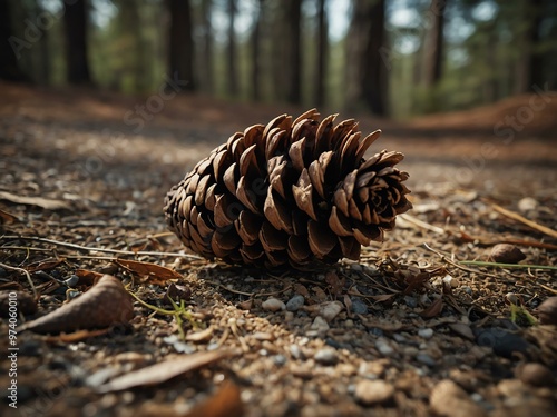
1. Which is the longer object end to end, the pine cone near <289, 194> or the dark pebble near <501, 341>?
the pine cone
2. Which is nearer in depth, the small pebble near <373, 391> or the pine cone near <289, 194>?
the small pebble
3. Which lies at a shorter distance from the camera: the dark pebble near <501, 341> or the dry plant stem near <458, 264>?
the dark pebble
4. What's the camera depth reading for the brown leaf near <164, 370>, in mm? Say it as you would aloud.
one hundred millimetres
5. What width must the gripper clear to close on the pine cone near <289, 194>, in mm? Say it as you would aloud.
forty-six millimetres
